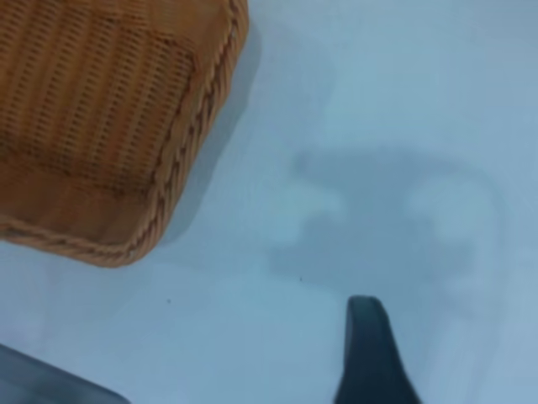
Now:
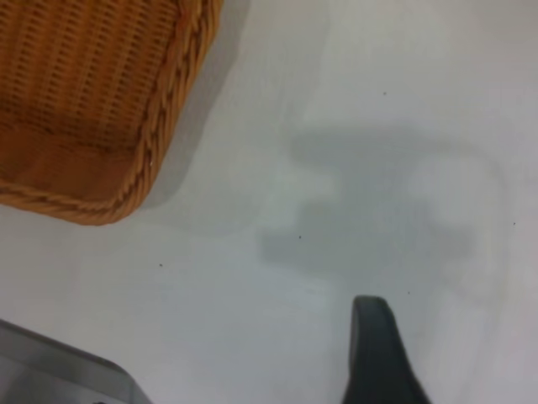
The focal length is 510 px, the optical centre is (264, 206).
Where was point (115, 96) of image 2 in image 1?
[131, 143]
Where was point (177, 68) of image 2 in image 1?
[191, 126]
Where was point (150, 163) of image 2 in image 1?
[163, 211]
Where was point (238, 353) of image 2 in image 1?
[239, 389]
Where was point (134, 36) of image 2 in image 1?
[150, 89]
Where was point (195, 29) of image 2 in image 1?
[208, 91]
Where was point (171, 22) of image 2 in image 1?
[185, 76]
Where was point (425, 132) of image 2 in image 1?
[421, 182]
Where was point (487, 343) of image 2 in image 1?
[479, 385]
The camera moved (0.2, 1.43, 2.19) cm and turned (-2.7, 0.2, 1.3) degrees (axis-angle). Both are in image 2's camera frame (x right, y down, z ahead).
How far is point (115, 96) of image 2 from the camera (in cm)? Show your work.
Same point in image 1: (131, 143)
Lens distortion: small
Corrected for the turn = (131, 143) rotated by (2.7, -0.2, -1.3) degrees = (126, 121)
Parallax in y = 121 - 96 = 25 px
Pixels from centre = 121 - 206 = -85 px
Depth = (focal length × move down - pixels from centre × move ahead) / parallax = (510 × 1.43 - (-85) × 2.19) / 25 = (729.3 - (-186.15)) / 25 = 915.45 / 25 = 36.6 cm
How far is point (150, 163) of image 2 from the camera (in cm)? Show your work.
Same point in image 1: (163, 211)
Lens distortion: small
Corrected for the turn = (163, 211) rotated by (2.7, -0.2, -1.3) degrees = (161, 189)
Parallax in y = 189 - 163 = 26 px
Pixels from centre = 189 - 206 = -17 px
Depth = (focal length × move down - pixels from centre × move ahead) / parallax = (510 × 1.43 - (-17) × 2.19) / 26 = (729.3 - (-37.23)) / 26 = 766.53 / 26 = 29.5 cm
